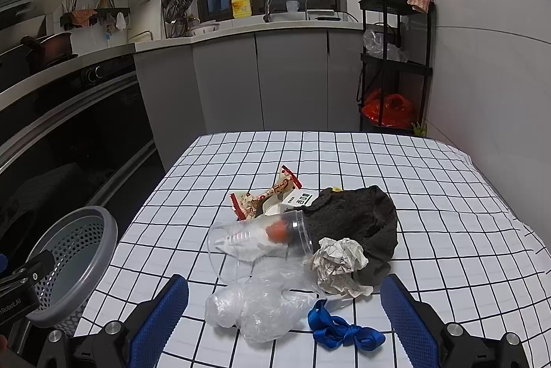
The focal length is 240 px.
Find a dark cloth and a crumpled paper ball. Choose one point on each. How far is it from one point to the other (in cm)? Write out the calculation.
Dark cloth: pixel (361, 218), depth: about 26.7 cm
Crumpled paper ball: pixel (337, 264), depth: about 22.1 cm
Gap in the image plane: about 5.7 cm
Depth gap = 26.7 - 22.1 = 4.6 cm
Distance = sqrt(gap in the image plane^2 + depth gap^2) = sqrt(5.7^2 + 4.6^2) = 7.3 cm
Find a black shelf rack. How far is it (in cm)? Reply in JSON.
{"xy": [395, 60], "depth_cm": 69.5}
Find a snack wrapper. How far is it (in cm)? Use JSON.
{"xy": [267, 195], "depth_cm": 32.9}
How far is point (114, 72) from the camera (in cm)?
52.7
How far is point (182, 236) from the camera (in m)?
0.325
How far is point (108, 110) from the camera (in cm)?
55.1
